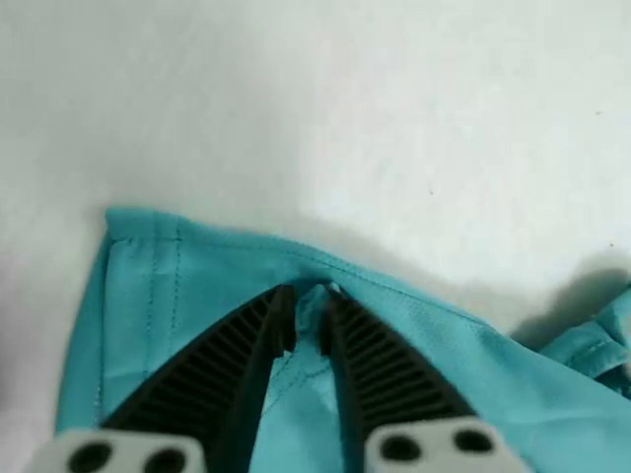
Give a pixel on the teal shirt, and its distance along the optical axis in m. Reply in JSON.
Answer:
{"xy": [178, 286], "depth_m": 0.145}

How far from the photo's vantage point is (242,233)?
0.474 ft

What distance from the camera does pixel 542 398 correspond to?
6.19 inches

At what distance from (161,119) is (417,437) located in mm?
113

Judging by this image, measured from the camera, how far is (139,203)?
139 mm

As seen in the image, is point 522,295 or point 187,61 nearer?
point 187,61

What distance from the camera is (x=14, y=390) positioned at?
0.466 feet

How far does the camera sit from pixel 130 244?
5.52 inches

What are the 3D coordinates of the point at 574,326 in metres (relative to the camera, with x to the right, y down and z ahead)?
(0.100, 0.034, 0.173)

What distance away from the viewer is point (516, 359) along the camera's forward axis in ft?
0.513

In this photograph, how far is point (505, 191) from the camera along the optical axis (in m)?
0.160

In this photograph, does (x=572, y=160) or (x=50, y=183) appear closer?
(x=50, y=183)

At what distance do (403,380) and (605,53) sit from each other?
144mm

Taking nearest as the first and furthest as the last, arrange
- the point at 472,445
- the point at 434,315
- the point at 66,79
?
the point at 472,445
the point at 66,79
the point at 434,315

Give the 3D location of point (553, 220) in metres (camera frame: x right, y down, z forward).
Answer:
(0.088, -0.007, 0.165)

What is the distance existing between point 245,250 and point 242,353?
48mm

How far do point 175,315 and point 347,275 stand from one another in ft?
0.189

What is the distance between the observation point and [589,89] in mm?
159
